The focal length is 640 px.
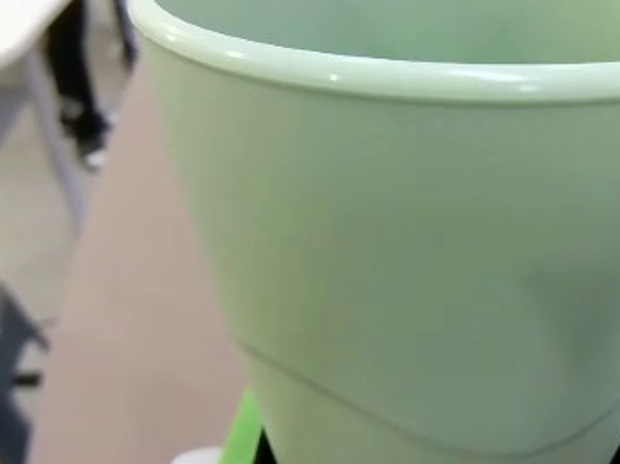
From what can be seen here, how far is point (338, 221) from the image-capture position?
5.8 centimetres

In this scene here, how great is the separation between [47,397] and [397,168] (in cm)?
26.2

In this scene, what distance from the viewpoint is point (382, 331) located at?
0.065m

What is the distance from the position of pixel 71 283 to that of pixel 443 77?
1.025ft

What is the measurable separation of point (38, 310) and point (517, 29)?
1.681 metres

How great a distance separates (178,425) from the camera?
0.819ft

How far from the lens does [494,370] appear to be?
65 millimetres

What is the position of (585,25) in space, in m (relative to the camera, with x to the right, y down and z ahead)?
(0.047, -0.035, 0.100)

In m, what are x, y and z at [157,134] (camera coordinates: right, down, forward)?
(-0.108, -0.067, 0.443)

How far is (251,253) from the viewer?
0.222ft

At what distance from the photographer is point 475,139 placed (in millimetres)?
50

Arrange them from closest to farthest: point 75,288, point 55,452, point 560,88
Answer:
point 560,88
point 55,452
point 75,288

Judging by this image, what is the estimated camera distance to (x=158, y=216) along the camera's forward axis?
365 millimetres

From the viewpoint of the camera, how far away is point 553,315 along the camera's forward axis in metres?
0.060

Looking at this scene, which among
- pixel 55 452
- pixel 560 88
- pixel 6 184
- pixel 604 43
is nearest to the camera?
pixel 560 88

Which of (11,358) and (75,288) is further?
(11,358)

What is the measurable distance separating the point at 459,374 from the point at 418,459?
1.9cm

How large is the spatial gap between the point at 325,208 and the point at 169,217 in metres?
0.316

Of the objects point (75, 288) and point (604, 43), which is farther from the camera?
point (75, 288)

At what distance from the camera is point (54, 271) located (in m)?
1.714

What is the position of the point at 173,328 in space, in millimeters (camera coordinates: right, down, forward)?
(-64, 45, 294)
